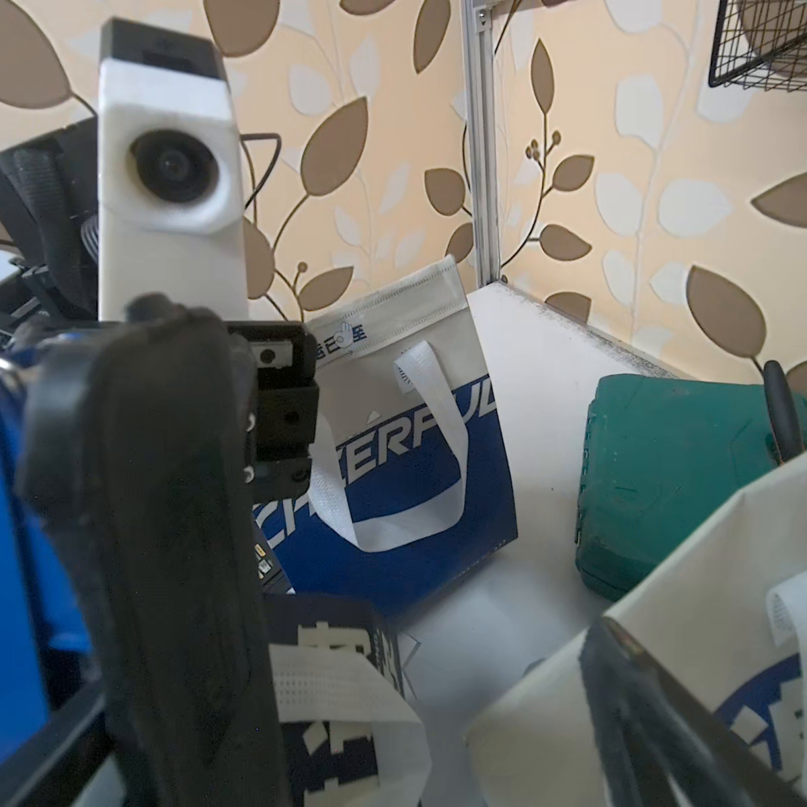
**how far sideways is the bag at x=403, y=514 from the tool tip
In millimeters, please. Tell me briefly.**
From here, 22 mm to the right.

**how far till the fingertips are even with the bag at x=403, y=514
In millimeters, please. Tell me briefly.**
Close to 207 mm.

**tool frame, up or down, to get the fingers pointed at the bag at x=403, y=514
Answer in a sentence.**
Move the gripper down.

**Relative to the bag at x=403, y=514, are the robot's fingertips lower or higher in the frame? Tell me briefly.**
The robot's fingertips are lower in the frame.

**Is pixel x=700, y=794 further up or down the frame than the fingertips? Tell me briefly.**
In the frame, pixel x=700, y=794 appears further down.

